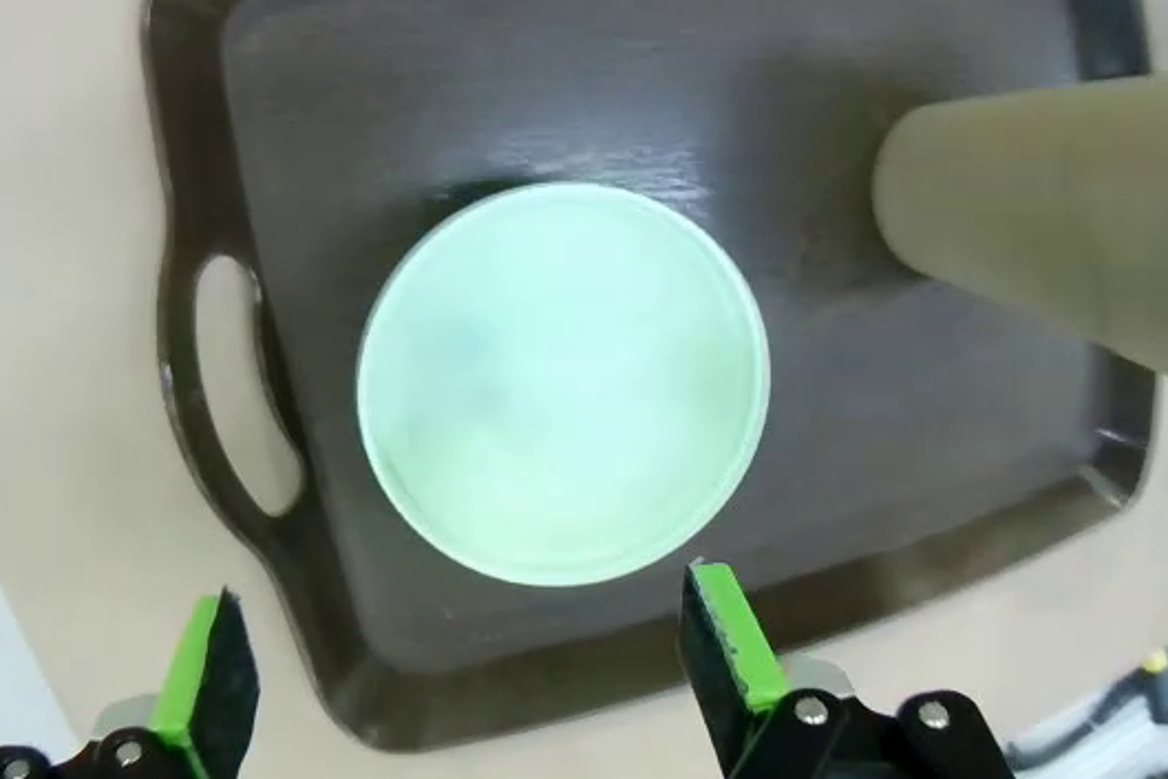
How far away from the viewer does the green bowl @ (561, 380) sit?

262 millimetres

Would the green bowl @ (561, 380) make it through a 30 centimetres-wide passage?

yes

